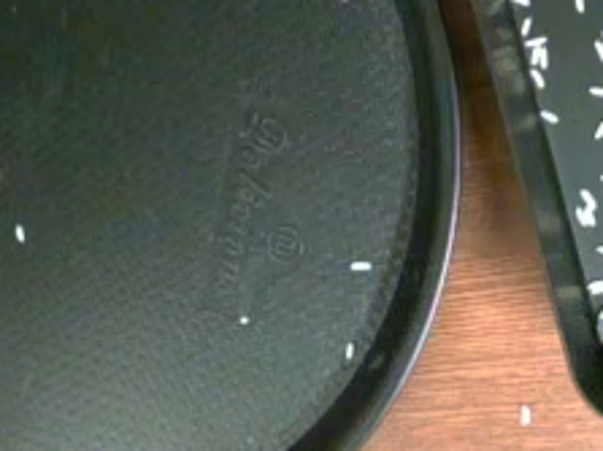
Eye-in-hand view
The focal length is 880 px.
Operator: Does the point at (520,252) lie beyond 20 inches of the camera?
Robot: No.
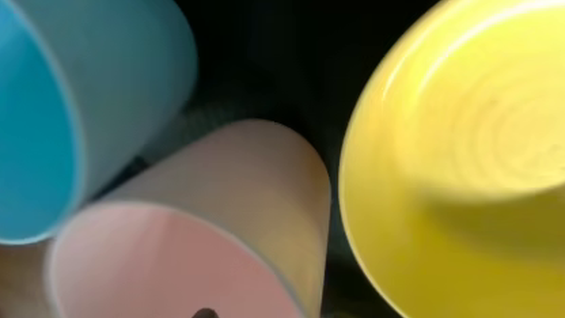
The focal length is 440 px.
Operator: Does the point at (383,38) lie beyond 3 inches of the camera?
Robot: Yes.
